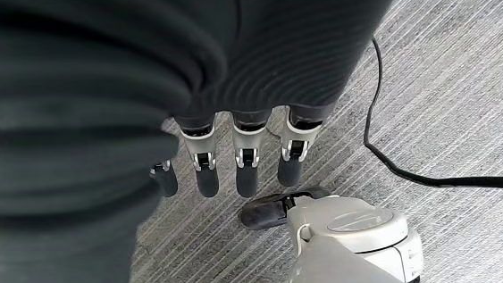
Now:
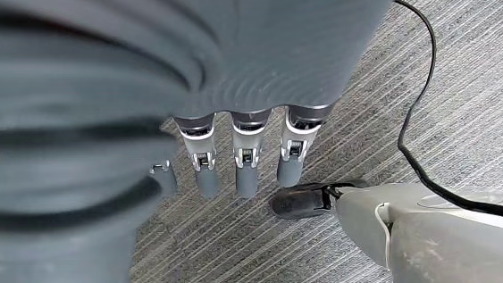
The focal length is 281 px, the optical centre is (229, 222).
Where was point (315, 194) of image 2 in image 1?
[277, 205]
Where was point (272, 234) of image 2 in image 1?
[244, 245]
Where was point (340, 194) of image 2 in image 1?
[293, 206]
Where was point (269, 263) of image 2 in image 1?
[245, 273]
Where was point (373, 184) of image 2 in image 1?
[329, 190]
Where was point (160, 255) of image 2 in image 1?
[143, 276]
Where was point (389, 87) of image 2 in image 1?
hidden
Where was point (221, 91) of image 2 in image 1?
on the gripper
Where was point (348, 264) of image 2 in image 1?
hidden
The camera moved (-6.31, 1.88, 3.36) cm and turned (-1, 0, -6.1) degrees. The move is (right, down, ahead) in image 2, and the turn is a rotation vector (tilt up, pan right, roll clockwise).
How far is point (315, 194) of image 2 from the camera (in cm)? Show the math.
In image 1: (277, 205)
Lens distortion: small
Without the rotation = (277, 205) rotated by (1, 0, 6.1) degrees = (279, 205)
Shift in x = 279 − 315 = -36 px
Pixels from centre = 279 − 229 = 50 px
Depth = (focal length × move right − pixels from centre × move ahead) / shift = (281 × (-6.31) − 50 × 3.36) / (-36) = (-1773.11 − 168) / (-36) = -1941.11 / (-36) = 53.9 cm
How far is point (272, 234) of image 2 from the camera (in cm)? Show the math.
In image 1: (244, 245)
Lens distortion: small
Without the rotation = (244, 245) rotated by (1, 0, 6.1) degrees = (242, 242)
Shift in x = 242 − 272 = -30 px
Pixels from centre = 242 − 229 = 13 px
Depth = (focal length × move right − pixels from centre × move ahead) / shift = (281 × (-6.31) − 13 × 3.36) / (-30) = (-1773.11 − 43.68) / (-30) = -1816.79 / (-30) = 60.6 cm
